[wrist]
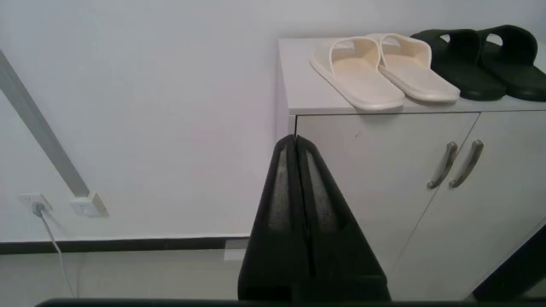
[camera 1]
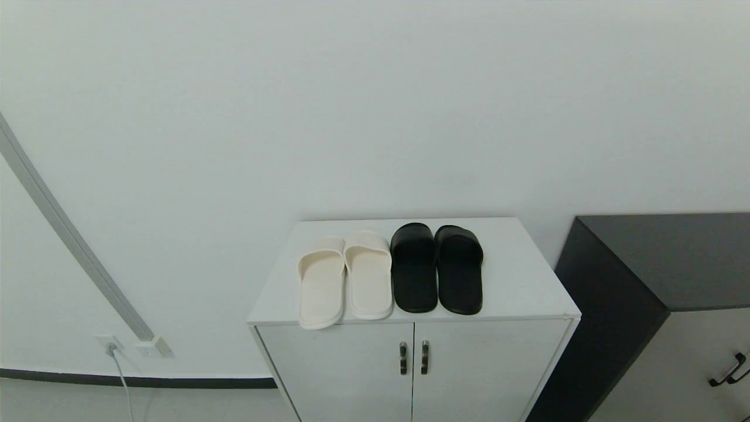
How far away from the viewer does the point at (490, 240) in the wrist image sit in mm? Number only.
513
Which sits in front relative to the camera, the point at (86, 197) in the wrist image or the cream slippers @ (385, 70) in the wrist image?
cream slippers @ (385, 70) in the wrist image
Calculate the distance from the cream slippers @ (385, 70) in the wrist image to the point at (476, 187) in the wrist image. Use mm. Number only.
235
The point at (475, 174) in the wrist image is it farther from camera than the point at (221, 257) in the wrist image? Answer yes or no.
No.
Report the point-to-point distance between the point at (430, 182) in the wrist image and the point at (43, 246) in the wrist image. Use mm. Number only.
1039
